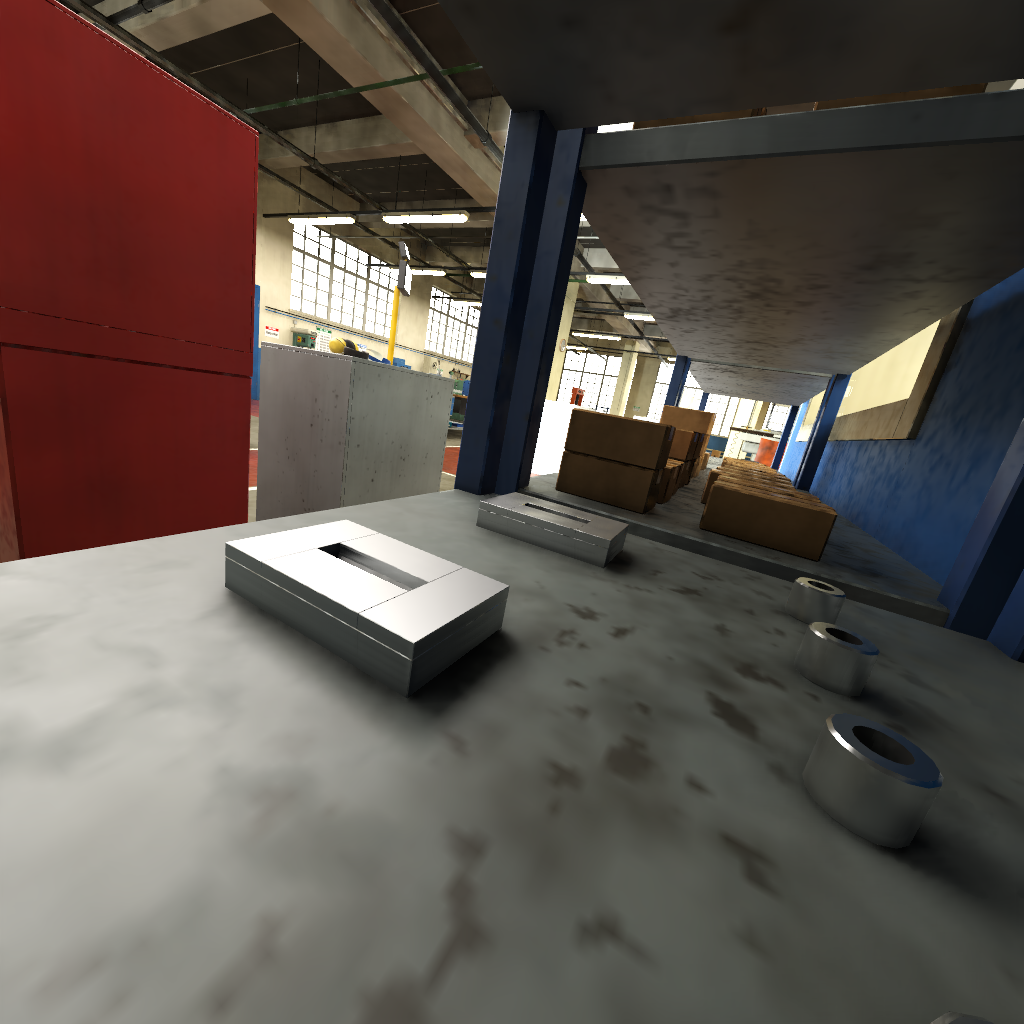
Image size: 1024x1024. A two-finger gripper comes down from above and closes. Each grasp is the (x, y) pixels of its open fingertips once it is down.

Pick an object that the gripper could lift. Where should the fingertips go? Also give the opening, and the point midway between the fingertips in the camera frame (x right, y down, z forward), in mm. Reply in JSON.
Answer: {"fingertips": [[769, 735], [977, 868]], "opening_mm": 48, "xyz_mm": [100, 81, 122]}

